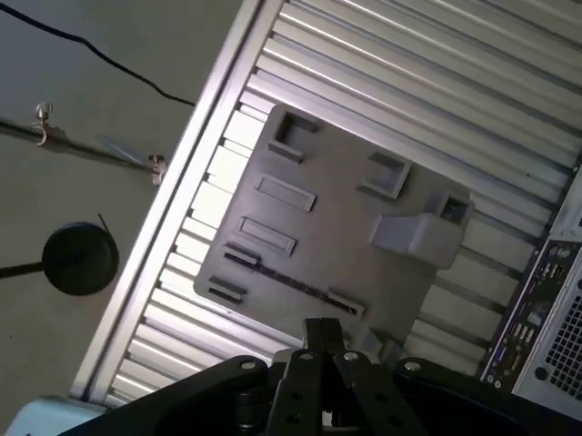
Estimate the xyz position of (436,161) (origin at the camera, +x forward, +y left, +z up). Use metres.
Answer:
(0.361, -0.146, 0.061)

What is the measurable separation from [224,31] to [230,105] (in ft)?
3.12

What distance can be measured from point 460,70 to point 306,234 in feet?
0.75

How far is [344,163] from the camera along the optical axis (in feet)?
1.16

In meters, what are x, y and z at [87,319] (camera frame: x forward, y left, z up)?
(1.175, 0.672, -0.322)

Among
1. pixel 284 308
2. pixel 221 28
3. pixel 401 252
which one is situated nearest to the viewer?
pixel 401 252

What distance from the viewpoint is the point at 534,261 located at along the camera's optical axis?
0.36 metres

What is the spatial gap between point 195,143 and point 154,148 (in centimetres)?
87.0

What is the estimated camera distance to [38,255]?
114.2 centimetres

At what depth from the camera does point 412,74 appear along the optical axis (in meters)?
0.36

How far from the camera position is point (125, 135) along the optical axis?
1.14 meters

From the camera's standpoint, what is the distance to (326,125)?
0.36m

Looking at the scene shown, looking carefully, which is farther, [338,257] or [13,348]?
[13,348]

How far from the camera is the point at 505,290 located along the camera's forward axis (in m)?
0.36

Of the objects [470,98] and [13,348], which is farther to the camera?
[13,348]

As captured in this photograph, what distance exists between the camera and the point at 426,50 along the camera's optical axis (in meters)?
0.36

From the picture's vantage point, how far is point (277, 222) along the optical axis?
35.3 cm

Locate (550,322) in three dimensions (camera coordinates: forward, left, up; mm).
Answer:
(305, -222, -86)

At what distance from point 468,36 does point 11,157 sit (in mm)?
1310

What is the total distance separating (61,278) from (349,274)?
3.620ft

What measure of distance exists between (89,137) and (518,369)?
1238mm

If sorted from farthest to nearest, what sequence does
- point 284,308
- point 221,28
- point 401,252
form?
point 221,28 → point 284,308 → point 401,252

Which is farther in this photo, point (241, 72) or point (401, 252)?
point (241, 72)
